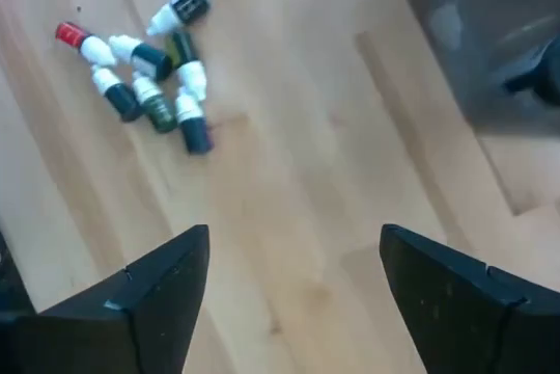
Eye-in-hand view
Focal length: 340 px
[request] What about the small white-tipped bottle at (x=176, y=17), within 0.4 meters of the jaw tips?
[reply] yes
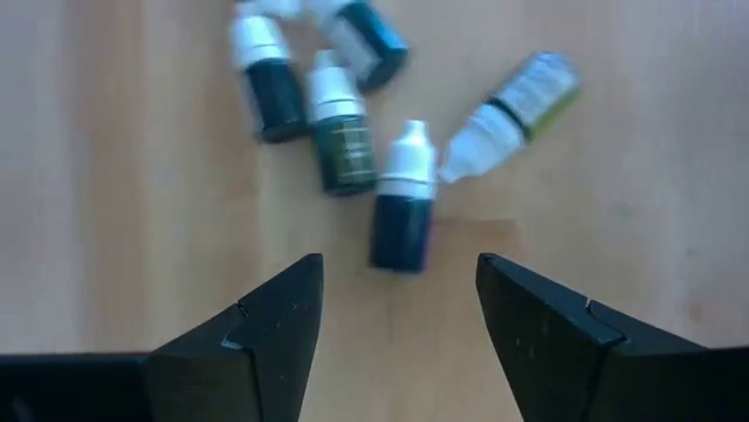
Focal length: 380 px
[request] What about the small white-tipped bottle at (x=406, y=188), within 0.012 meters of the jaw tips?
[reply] no
